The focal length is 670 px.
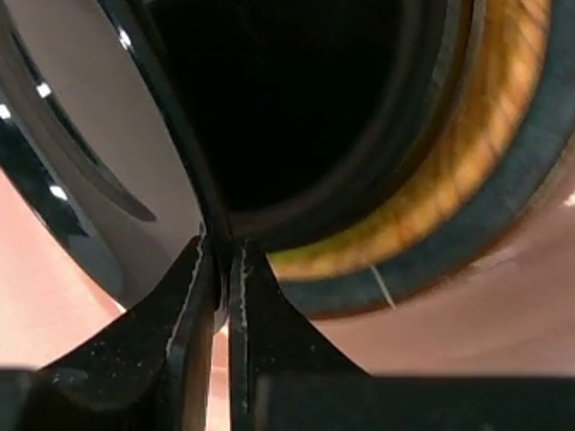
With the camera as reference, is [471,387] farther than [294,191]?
No

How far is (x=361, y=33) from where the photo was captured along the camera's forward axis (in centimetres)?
18.2

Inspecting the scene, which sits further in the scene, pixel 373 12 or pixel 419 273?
pixel 419 273

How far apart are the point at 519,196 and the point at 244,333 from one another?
130 mm

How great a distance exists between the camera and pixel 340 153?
0.190 m

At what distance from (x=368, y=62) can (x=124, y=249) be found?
0.092m

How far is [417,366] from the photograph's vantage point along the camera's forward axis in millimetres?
257

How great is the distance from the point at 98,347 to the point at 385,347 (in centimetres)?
19.1

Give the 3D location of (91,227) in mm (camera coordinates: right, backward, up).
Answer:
(-63, -214, -4)

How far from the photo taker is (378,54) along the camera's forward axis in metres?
0.181

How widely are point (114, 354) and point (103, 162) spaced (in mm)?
124

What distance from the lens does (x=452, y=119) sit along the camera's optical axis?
0.197 meters

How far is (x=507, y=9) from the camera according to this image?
0.609ft

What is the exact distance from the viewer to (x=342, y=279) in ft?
0.732

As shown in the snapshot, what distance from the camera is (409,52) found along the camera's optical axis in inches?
7.02

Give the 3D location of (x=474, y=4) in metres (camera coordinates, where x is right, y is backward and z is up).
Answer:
(0.052, -0.187, 0.059)

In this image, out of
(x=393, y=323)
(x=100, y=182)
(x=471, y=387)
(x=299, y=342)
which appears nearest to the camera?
(x=471, y=387)

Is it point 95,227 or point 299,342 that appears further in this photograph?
point 95,227

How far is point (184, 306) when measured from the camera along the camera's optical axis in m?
0.100

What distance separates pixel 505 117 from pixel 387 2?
47 millimetres

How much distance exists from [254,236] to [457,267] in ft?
0.206

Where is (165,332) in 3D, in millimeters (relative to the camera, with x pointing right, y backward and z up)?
(-16, -90, -16)

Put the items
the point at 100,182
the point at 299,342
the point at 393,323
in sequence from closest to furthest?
the point at 299,342 → the point at 100,182 → the point at 393,323
